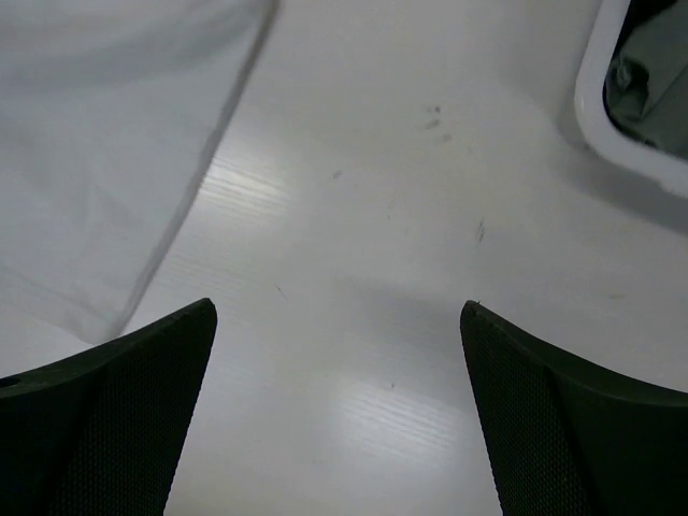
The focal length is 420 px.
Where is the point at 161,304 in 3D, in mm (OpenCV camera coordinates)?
(-148, 38, 324)

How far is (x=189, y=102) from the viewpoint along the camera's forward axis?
1.019 feet

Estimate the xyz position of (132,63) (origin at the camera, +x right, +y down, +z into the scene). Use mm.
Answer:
(-163, -141, 307)

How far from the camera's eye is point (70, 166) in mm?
313

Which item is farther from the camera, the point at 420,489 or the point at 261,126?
the point at 420,489

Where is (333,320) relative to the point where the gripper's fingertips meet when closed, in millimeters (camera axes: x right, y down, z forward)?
(-9, 32, 178)

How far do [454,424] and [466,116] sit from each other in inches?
9.43

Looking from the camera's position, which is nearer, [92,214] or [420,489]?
[92,214]

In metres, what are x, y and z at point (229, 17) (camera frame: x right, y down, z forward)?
(-0.091, -0.174, 0.306)

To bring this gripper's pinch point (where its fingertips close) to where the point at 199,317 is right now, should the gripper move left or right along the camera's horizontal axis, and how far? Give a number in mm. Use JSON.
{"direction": "left", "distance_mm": 42}

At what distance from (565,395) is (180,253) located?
0.300 m

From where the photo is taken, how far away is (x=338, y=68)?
0.311 m

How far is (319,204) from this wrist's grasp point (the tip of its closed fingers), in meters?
0.180

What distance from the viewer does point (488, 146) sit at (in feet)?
1.039

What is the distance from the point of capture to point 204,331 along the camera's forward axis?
13.8 cm

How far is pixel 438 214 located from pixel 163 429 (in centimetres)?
25.2

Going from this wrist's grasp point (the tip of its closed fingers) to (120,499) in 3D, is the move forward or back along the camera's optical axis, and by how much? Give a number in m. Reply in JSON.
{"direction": "back", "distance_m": 0.060}

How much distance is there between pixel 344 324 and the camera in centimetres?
32.7

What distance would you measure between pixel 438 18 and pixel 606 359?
0.963 ft

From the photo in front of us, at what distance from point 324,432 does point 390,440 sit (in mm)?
54

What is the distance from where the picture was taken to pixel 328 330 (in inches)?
12.90

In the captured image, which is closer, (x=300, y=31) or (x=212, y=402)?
(x=300, y=31)

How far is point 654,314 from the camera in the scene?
330 millimetres

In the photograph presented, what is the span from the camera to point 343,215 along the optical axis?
320 millimetres

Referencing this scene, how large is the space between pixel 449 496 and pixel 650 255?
250mm
